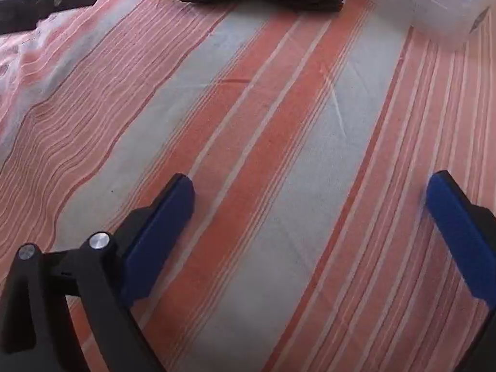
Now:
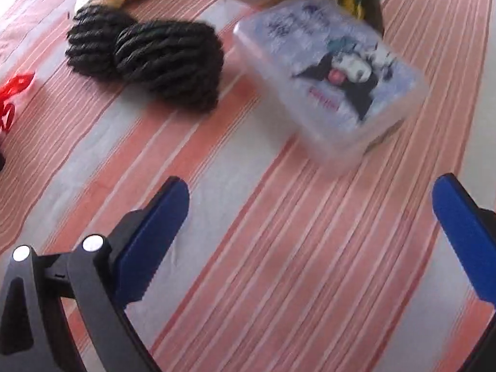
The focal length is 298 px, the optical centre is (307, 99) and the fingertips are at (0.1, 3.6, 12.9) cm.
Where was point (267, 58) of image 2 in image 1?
out of view
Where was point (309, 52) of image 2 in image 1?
out of view
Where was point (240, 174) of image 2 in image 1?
[382, 52]
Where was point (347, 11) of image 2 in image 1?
out of view
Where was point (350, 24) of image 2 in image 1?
out of view
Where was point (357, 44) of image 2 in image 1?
out of view
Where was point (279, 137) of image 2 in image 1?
[401, 26]
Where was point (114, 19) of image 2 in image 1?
out of view
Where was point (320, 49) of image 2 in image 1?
out of view
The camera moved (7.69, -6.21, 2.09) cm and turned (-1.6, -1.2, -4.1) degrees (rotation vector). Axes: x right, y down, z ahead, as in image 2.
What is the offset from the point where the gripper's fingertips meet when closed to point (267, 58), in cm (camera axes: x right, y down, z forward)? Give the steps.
Same point in image 1: out of view, so can't triangulate
Depth by eye: about 13.5 cm
Right of the camera = (x - centre x) * depth / focal length = (267 - 307) * 13.5 / 298 = -1.8 cm
Down from the camera = (y - centre y) * depth / focal length = (58 - 99) * 13.5 / 298 = -1.9 cm
From the fingertips = (right, down, depth) - fingertips = (-1.8, -1.9, 13.5) - (0.1, 3.6, 12.9) = (-1.9, -5.5, 0.6) cm
Between the fingers? no
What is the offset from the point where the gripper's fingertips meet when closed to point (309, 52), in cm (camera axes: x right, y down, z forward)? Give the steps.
Same point in image 1: out of view, so can't triangulate
Depth by eye: about 13.6 cm
Right of the camera = (x - centre x) * depth / focal length = (309 - 307) * 13.6 / 298 = 0.1 cm
Down from the camera = (y - centre y) * depth / focal length = (52 - 99) * 13.6 / 298 = -2.1 cm
From the fingertips = (right, down, depth) - fingertips = (0.1, -2.1, 13.6) - (0.1, 3.6, 12.9) = (0.0, -5.7, 0.7) cm
Between the fingers? no
